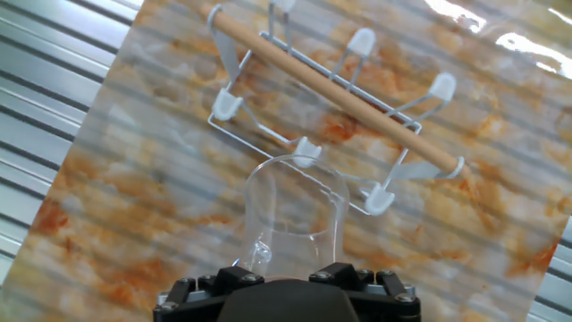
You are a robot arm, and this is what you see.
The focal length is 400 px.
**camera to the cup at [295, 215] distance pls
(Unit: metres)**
0.448m

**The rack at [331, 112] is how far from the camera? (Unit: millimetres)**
517mm

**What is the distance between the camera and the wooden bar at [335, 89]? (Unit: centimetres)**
32.5cm

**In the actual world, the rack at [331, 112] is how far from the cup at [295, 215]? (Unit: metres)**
0.149m

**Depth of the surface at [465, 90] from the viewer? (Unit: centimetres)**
52.6cm

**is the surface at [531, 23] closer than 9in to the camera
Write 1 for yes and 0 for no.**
0

